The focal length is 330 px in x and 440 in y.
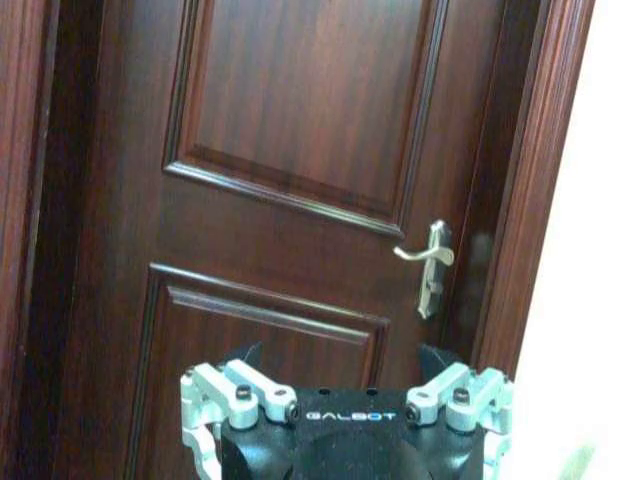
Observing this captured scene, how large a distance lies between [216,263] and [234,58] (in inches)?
10.53

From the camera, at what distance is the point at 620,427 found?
607mm

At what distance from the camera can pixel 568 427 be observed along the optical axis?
23.31 inches

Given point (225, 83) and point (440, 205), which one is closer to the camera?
point (225, 83)

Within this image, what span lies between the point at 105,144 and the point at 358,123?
0.43 m

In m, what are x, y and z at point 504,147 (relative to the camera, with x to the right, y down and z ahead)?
(0.311, -0.126, 0.554)

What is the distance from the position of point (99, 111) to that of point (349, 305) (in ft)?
1.61

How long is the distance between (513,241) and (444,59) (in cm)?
27.6

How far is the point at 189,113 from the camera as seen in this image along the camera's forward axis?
1.809 feet

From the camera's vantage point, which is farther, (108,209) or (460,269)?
(460,269)

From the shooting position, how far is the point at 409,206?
61.2 centimetres

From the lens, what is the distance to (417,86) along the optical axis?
1.954 ft

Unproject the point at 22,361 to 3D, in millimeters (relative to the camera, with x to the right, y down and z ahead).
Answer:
(-426, 123, 461)

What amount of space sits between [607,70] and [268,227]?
0.61 meters

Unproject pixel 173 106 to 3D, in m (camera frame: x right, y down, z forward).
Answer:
(-0.253, -0.176, 0.547)

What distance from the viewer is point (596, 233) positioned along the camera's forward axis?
56.7cm

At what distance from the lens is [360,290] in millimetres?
613

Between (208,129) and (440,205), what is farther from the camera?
(440,205)

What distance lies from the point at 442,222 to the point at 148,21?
575mm

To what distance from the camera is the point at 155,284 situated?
1.859ft

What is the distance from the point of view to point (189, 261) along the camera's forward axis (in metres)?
0.57
